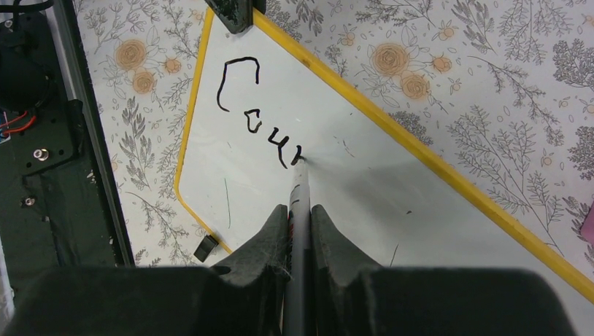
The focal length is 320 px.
[request] camera to the point at 243,126 longer than camera to the point at 427,240? (Y/N)
[reply] Y
[request] What's the distance from my viewpoint to the point at 537,134? Use mm. Digits only.
[reply] 319
[request] Determine whether the point at 209,101 is positioned at a distance of less than 500 mm from the camera. (Y/N)
[reply] Y
[request] Between the point at 511,230 and the point at 430,92, which is nearer the lens?
[reply] point at 511,230
[request] Could you work out the distance between the point at 402,22 and the point at 427,240? Use mm. Digits only.
[reply] 275
[request] Find the distance between the point at 402,22 and the camera. Use mm. Digits only.
[reply] 353
[request] How far do you reckon the point at 243,126 is from the point at 209,101? Use mm. Digits only.
[reply] 32
